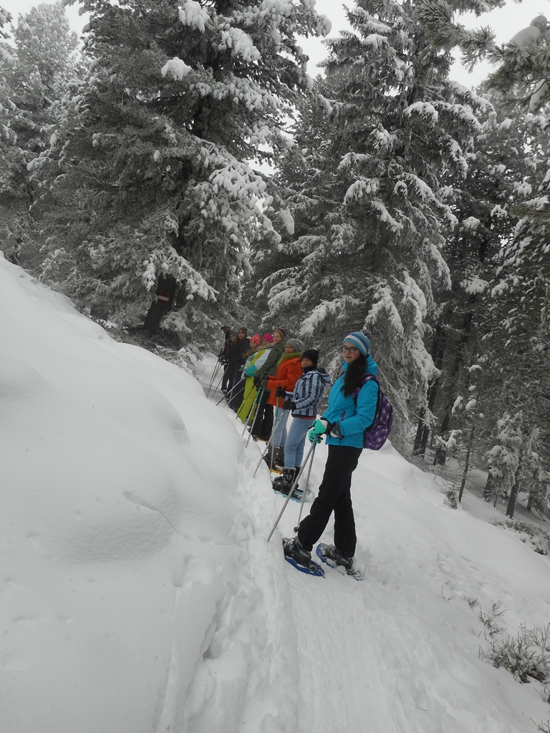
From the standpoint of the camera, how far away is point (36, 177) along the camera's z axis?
1528cm

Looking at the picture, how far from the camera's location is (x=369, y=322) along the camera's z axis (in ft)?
34.6

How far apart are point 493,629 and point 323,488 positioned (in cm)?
224

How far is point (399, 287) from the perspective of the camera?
1108 cm

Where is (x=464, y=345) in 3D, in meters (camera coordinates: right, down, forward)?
(8.02, -0.89, 16.17)

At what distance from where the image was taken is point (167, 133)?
8.31 meters

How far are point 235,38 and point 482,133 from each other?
738 centimetres

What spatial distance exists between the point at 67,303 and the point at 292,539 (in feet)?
25.4

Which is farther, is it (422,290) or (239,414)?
(422,290)

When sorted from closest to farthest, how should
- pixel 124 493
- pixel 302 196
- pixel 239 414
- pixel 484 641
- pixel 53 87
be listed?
pixel 124 493 < pixel 484 641 < pixel 239 414 < pixel 302 196 < pixel 53 87

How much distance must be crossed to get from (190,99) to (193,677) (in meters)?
10.7

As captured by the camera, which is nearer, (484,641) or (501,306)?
(484,641)

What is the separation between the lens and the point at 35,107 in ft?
60.9

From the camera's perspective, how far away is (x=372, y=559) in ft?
14.4

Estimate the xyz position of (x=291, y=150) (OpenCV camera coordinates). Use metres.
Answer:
(0.40, -5.40, 9.55)

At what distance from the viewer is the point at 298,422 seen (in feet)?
17.8

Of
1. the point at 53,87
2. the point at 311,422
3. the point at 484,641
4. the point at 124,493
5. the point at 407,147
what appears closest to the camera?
the point at 124,493

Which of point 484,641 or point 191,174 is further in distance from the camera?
point 191,174

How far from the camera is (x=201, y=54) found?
30.1 ft

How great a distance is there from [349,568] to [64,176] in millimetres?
10930

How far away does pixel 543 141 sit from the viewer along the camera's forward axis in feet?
43.6

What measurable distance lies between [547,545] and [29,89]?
2703 centimetres

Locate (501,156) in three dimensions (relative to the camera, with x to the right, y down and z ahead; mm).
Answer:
(8804, -8164, 14828)
